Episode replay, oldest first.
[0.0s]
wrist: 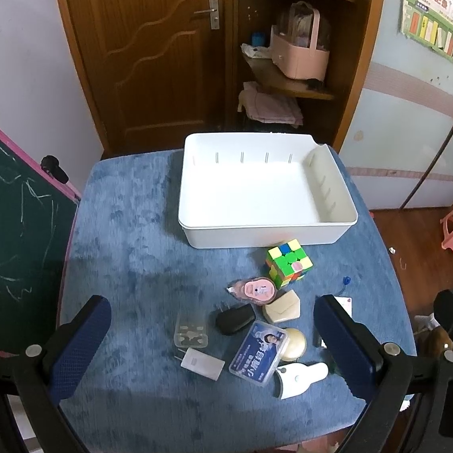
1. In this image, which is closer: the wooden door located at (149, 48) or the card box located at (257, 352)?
card box
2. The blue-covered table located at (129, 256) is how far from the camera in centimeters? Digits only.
43.9
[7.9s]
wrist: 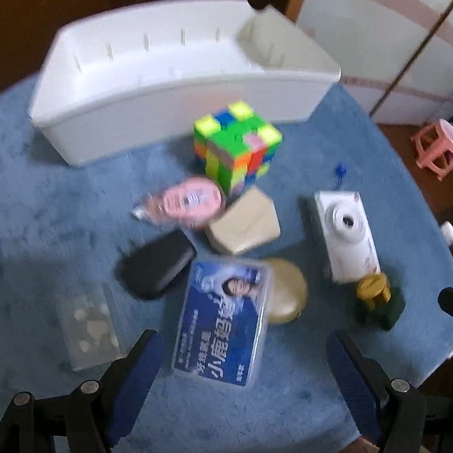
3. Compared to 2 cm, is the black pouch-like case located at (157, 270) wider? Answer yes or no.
yes
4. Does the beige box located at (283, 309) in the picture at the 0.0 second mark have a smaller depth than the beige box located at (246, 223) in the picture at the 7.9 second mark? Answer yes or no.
no
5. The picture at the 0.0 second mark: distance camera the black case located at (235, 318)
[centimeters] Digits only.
35.1
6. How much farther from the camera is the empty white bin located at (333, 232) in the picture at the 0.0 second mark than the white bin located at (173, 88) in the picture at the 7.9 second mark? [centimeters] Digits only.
21.8
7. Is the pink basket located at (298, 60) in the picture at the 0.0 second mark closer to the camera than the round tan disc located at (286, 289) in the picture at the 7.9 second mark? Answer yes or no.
no
